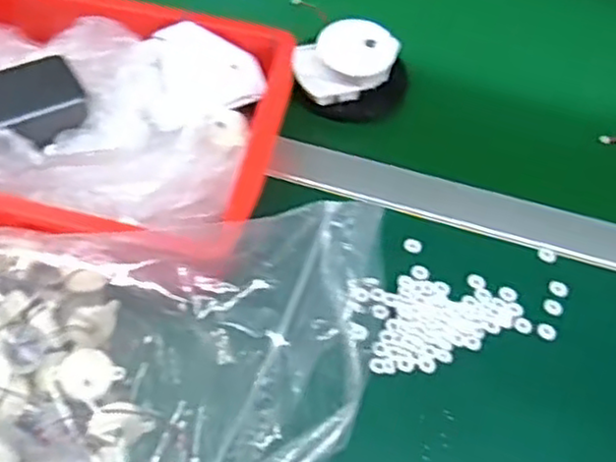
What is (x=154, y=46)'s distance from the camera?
0.527m

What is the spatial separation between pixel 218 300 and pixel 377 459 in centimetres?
17.3

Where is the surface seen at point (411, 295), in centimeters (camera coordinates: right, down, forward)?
(7.3, 4.6, 51.8)

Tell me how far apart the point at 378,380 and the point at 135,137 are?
0.819 ft

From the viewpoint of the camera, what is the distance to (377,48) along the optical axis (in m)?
0.585

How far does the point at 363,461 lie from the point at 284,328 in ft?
0.482

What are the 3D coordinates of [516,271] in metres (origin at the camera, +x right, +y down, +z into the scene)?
(0.152, 0.029, 0.536)

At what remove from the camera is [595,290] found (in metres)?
0.533

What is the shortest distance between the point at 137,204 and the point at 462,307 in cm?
24.2

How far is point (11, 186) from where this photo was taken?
442 mm

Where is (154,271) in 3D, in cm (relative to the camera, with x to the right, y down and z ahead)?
(-8.4, 2.2, 37.6)

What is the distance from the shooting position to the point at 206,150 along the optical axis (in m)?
0.484

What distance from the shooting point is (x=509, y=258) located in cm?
54.1

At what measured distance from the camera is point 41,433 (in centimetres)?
40.4

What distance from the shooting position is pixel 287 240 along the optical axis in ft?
1.318

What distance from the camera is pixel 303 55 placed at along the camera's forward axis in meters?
0.585

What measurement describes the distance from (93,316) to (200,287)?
13.2 cm
